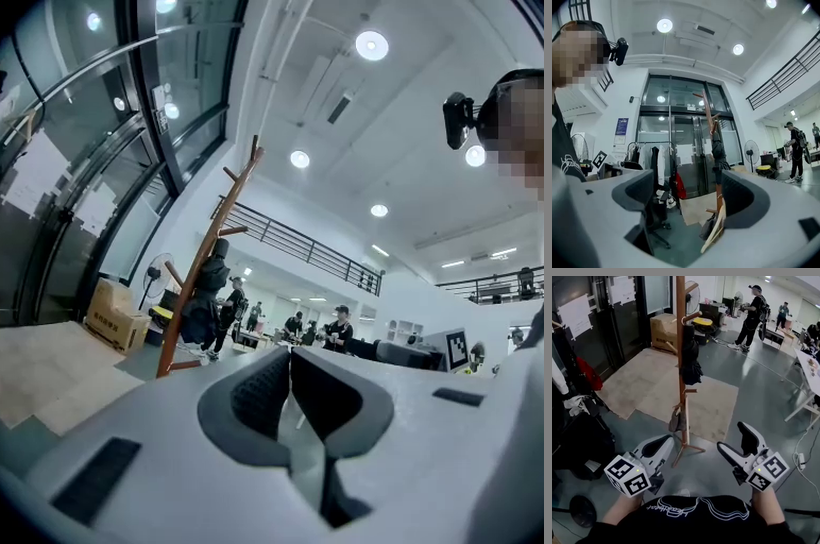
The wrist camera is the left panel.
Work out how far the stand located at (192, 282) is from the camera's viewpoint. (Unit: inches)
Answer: Around 15.6 inches.
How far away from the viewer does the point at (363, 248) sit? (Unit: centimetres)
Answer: I'd say 519.3 centimetres.
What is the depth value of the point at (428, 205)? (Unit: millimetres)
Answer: 3392 millimetres.
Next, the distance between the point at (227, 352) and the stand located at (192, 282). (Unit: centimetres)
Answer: Estimated: 345.3 centimetres.
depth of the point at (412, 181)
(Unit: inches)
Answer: I'd estimate 122.5 inches.
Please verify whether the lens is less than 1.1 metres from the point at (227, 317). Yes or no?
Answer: no
